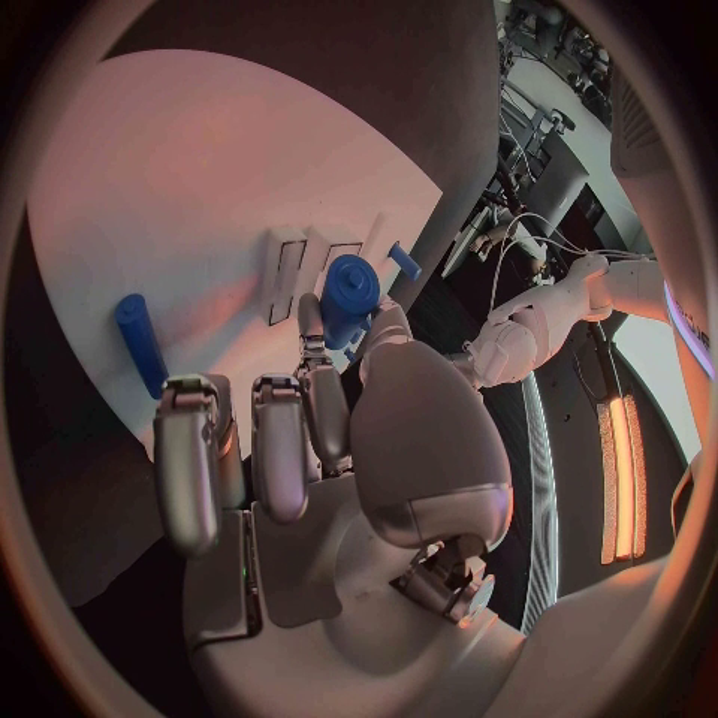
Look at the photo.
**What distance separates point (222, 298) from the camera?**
10.4 cm

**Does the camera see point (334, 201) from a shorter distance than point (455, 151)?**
Yes

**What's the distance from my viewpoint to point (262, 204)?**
8.7 cm

